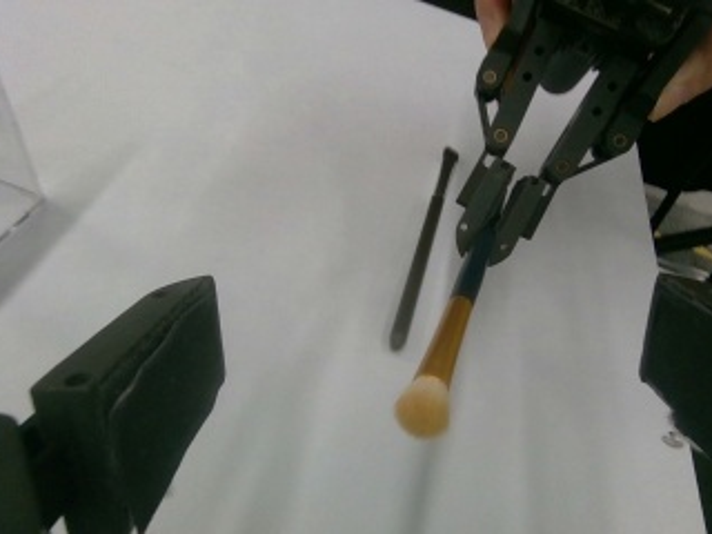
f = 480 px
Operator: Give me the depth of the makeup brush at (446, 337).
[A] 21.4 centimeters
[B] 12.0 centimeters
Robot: B
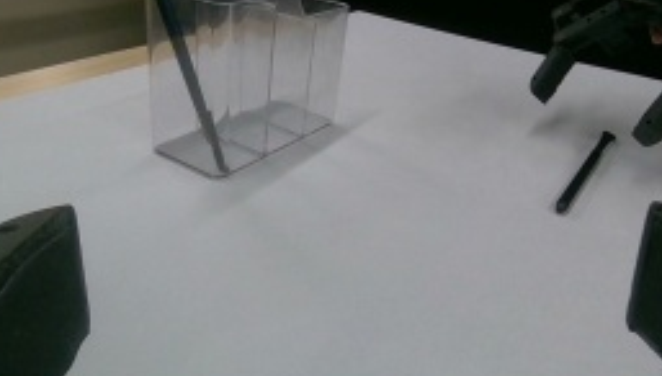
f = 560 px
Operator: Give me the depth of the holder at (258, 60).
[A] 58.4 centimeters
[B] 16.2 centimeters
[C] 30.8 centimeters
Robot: C
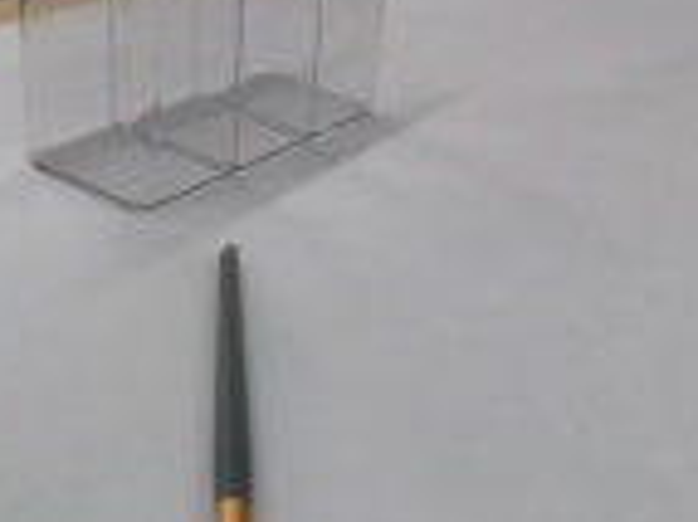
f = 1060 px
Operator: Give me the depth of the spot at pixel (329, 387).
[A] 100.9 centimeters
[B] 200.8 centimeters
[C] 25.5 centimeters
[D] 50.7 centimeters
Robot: C
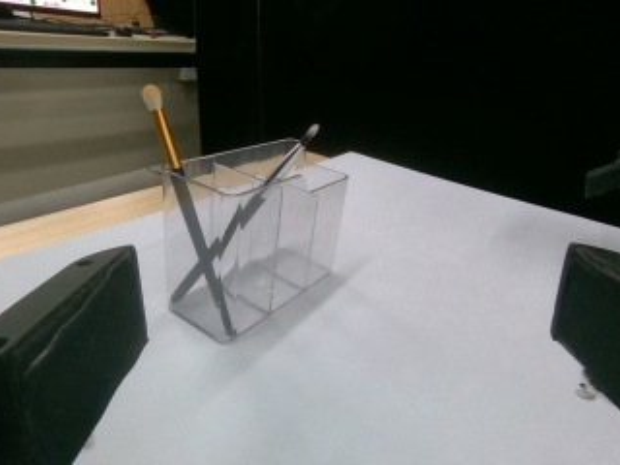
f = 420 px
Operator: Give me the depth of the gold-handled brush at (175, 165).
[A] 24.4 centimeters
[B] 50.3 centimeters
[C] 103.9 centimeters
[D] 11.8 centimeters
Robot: A
